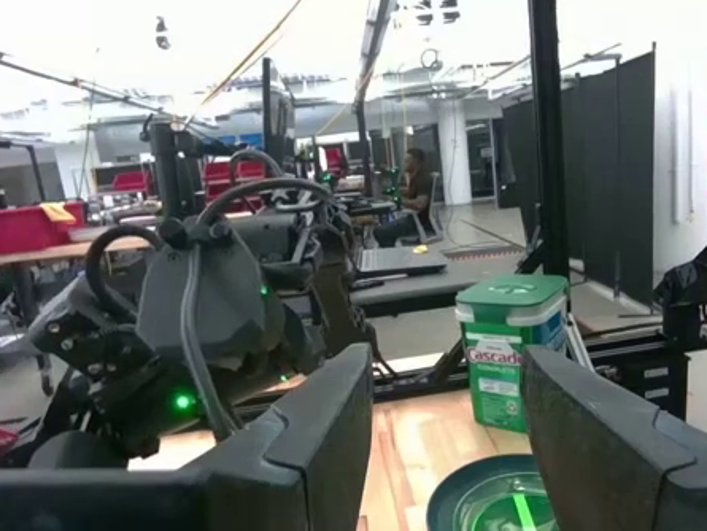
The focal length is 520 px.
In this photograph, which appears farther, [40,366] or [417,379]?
[40,366]

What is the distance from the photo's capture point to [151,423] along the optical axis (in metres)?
0.32

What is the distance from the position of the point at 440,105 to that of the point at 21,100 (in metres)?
3.86

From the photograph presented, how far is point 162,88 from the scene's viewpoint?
4.95 metres

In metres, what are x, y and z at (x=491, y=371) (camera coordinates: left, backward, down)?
(-0.195, -0.704, 0.148)

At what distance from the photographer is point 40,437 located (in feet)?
1.00

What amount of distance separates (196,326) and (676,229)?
4327 millimetres

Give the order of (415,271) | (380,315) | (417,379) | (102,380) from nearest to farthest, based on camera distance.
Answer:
(102,380) < (417,379) < (380,315) < (415,271)

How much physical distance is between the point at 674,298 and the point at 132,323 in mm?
890

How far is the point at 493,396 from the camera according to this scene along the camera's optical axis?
2.336ft

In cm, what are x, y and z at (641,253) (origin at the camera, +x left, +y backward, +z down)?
(-200.7, -340.3, -8.4)

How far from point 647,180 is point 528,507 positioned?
3422 mm

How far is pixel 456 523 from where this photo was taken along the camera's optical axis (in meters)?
0.50

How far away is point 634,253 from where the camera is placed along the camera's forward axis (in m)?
3.44

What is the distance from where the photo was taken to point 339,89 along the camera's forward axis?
16.779 ft

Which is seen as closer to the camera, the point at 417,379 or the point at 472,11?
the point at 417,379

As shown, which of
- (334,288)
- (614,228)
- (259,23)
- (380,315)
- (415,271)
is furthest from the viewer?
(259,23)

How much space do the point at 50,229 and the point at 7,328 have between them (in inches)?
62.01

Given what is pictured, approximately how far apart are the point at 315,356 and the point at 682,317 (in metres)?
0.80

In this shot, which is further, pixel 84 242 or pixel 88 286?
pixel 84 242

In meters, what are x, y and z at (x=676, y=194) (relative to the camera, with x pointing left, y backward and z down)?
(-2.460, -3.696, -0.541)

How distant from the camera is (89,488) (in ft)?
0.12

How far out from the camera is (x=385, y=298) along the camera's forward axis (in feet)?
4.20
